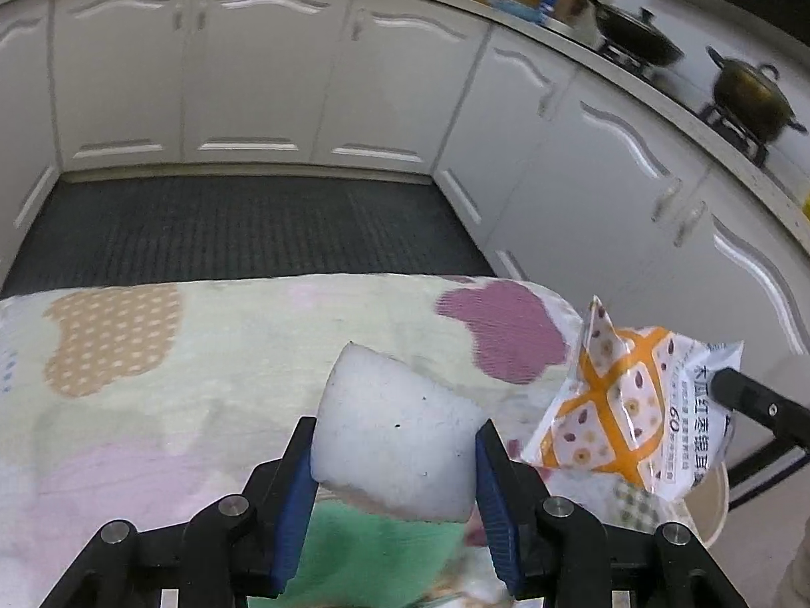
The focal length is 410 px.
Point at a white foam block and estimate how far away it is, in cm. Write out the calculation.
Location: (394, 436)
Edge pixels: (373, 510), (427, 378)
Size in pixels = √((427 − 373)² + (510 − 378)²) = 143 px
Physical size ≈ 4.0 cm
Distance = focal length × physical size / size in pixels = 410 × 4.0 / 143 = 11.5 cm
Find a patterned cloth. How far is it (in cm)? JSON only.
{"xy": [84, 409], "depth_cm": 20.3}
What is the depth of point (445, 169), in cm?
142.1
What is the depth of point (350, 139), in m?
1.301
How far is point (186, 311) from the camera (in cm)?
27.2
